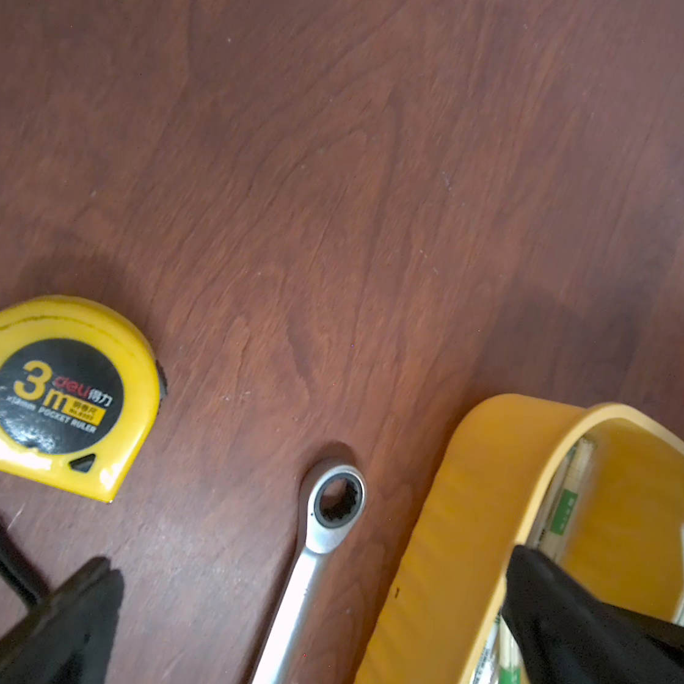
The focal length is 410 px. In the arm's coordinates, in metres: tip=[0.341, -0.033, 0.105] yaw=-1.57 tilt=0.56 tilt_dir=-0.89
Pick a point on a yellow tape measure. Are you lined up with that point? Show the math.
Yellow tape measure: pixel (53, 384)
Where the gripper would land: (229, 425)
Gap right in the picture ~ -0.058 m
Gap up in the picture ~ 0.030 m
Picture right, in the arm's axes = (cos(yaw), sin(yaw)) = (cos(-1.57), sin(-1.57)) = (0.001, -1.000)
Picture up, in the arm's axes = (-sin(yaw), cos(yaw)) = (1.000, 0.001)
Move = gap right * picture right + gap up * picture up = -0.058 * (0.001, -1.000) + 0.030 * (1.000, 0.001) = (0.030, 0.058) m
Target = tip + move = (0.341, -0.033) + (0.030, 0.058) = (0.371, 0.025) m
Distance to move = sqrt(0.030**2 + 0.058**2) = 0.065 m
Lined up (within 0.02 m)? 0.065 >= 0.02, so no
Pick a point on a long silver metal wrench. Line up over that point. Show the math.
Long silver metal wrench: pixel (334, 483)
Where the gripper would land: (229, 425)
Gap right in the picture ~ 0.051 m
Gap up in the picture ~ -0.035 m
Picture right, in the arm's axes = (cos(yaw), sin(yaw)) = (cos(-1.57), sin(-1.57)) = (0.001, -1.000)
Picture up, in the arm's axes = (-sin(yaw), cos(yaw)) = (1.000, 0.001)
Move = gap right * picture right + gap up * picture up = 0.051 * (0.001, -1.000) + (-0.035) * (1.000, 0.001) = (-0.035, -0.051) m
Target = tip + move = (0.341, -0.033) + (-0.035, -0.051) = (0.306, -0.084) m
Distance to move = sqrt((-0.035)**2 + (-0.051)**2) = 0.062 m
Already lined up (within 0.02 m)? 0.062 >= 0.02, so no
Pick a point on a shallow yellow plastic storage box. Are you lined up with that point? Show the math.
Shallow yellow plastic storage box: pixel (513, 440)
Where the gripper would land: (229, 425)
Gap right in the picture ~ 0.126 m
Gap up in the picture ~ -0.013 m
Picture right, in the arm's axes = (cos(yaw), sin(yaw)) = (cos(-1.57), sin(-1.57)) = (0.001, -1.000)
Picture up, in the arm's axes = (-sin(yaw), cos(yaw)) = (1.000, 0.001)
Move = gap right * picture right + gap up * picture up = 0.126 * (0.001, -1.000) + (-0.013) * (1.000, 0.001) = (-0.013, -0.126) m
Target = tip + move = (0.341, -0.033) + (-0.013, -0.126) = (0.328, -0.159) m
Distance to move = sqrt((-0.013)**2 + (-0.126)**2) = 0.127 m
Lined up (within 0.02 m)? 0.127 >= 0.02, so no
